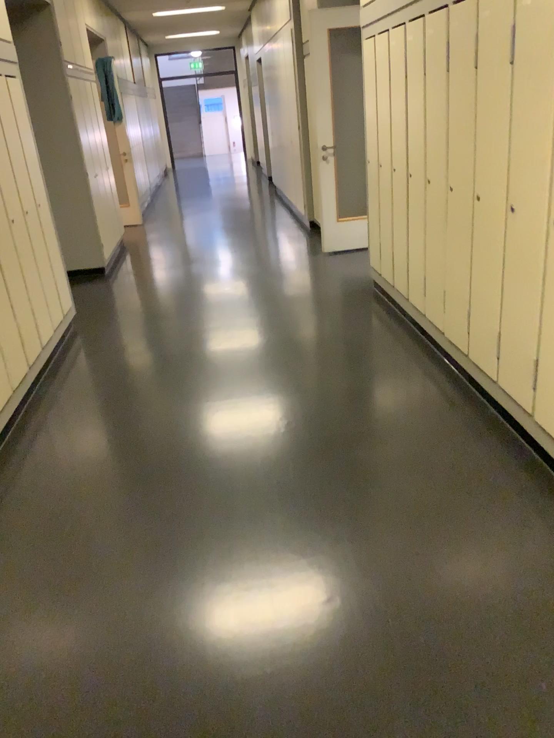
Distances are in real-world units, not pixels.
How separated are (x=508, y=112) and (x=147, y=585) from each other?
214cm

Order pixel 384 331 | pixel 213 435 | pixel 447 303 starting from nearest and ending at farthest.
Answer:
1. pixel 213 435
2. pixel 447 303
3. pixel 384 331

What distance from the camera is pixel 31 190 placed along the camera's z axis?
3791 millimetres

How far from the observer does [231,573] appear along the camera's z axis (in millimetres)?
2070

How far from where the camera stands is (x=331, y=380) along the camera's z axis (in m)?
3.38

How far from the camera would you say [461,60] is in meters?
2.61

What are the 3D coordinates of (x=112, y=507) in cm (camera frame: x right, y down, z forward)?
(-66, 60, 250)

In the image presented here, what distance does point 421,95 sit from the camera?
3180 millimetres

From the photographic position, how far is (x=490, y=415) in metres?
2.87

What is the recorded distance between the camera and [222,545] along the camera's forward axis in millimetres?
2217

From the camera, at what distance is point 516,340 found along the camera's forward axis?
8.17 ft

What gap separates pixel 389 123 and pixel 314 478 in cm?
246

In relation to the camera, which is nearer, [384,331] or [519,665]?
[519,665]

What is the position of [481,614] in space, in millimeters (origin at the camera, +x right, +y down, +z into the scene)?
(611, 750, 1822)

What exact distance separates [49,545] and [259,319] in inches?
95.2

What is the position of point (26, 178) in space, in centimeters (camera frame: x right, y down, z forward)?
(-151, -111, 373)

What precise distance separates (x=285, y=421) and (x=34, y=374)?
1617 mm

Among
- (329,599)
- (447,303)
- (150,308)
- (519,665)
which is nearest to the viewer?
(519,665)

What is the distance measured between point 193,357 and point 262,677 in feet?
7.88

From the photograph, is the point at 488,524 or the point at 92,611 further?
the point at 488,524

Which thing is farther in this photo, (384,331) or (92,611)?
(384,331)

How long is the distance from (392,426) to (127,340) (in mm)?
2177

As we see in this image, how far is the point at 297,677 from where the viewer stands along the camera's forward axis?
1687mm
